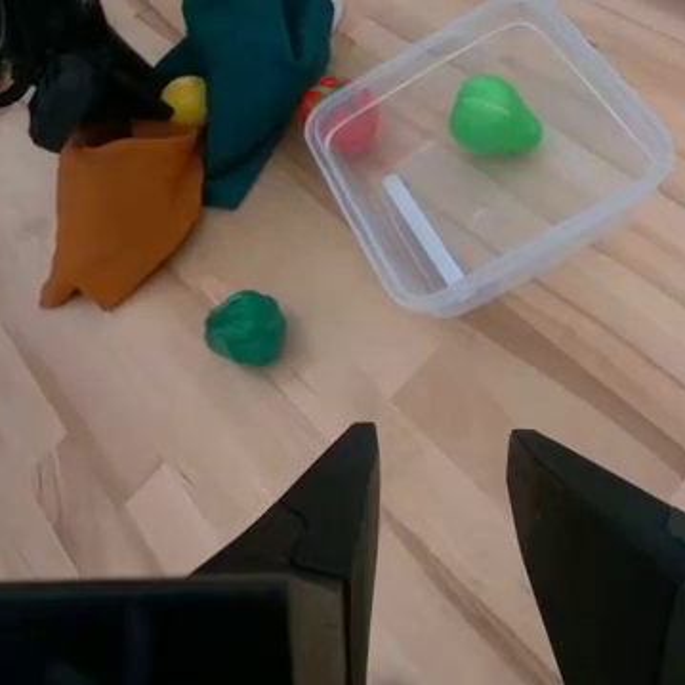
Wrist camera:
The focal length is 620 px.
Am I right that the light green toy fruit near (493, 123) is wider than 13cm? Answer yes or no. no
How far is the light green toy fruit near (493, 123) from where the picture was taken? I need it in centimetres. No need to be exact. 39
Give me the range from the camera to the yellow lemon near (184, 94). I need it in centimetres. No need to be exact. 49
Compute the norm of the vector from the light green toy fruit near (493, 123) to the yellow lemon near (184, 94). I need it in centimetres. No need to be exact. 25
